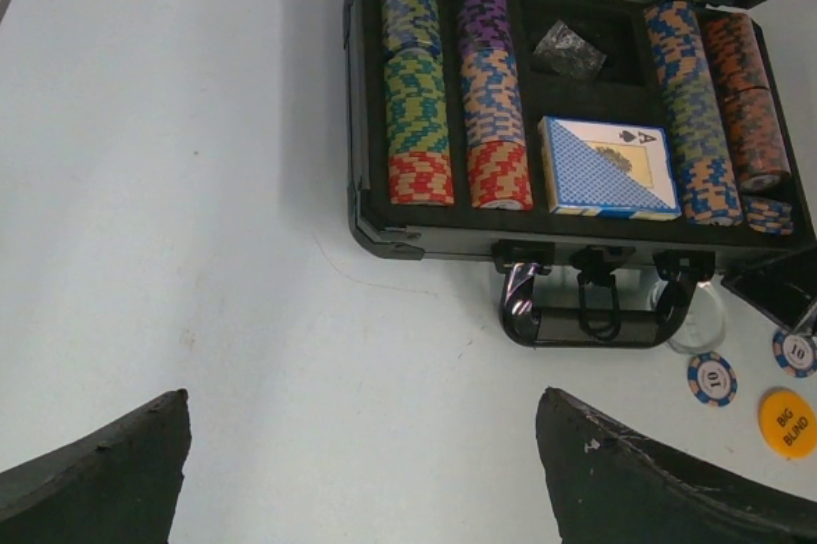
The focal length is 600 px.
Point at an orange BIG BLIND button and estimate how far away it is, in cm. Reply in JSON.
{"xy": [787, 415], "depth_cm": 43.9}
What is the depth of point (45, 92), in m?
0.384
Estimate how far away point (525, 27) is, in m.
0.435
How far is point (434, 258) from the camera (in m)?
0.398
